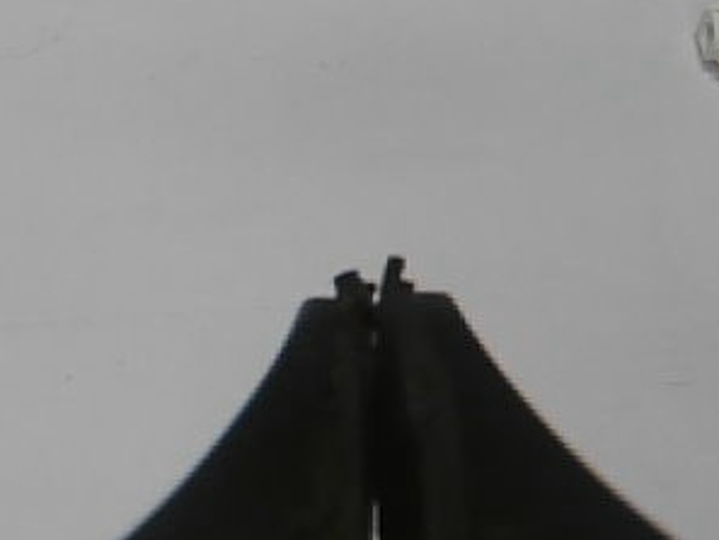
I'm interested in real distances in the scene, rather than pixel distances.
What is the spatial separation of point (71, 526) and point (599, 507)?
0.857 feet

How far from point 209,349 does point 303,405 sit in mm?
250

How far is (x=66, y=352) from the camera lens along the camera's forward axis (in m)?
0.343

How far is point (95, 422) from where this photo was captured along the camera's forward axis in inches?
13.22

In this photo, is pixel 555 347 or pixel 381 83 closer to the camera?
pixel 555 347

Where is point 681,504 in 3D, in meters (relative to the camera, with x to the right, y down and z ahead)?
(0.089, 0.064, 0.342)

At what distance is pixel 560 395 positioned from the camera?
1.157ft

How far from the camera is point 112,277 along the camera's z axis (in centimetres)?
35.5

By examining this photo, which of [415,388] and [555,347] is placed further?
[555,347]

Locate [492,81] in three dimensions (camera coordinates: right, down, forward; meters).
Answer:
(0.046, -0.064, 0.400)

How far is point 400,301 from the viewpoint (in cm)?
12.1

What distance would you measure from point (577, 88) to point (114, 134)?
0.512 ft

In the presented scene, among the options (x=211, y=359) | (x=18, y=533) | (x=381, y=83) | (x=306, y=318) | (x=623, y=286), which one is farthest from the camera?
(x=381, y=83)

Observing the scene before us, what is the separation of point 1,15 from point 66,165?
0.064 meters

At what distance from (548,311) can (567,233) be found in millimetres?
28

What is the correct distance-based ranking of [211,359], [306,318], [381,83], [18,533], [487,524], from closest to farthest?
[487,524], [306,318], [18,533], [211,359], [381,83]

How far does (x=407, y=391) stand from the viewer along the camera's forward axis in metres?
0.101

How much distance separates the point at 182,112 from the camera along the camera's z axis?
0.382 m

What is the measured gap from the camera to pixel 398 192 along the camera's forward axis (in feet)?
1.237

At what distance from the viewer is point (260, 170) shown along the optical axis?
1.232ft

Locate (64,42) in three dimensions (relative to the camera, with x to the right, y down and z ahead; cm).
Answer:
(-9.8, -7.5, 38.9)

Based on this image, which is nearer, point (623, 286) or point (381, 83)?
point (623, 286)

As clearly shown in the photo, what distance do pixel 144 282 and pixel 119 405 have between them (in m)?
0.038
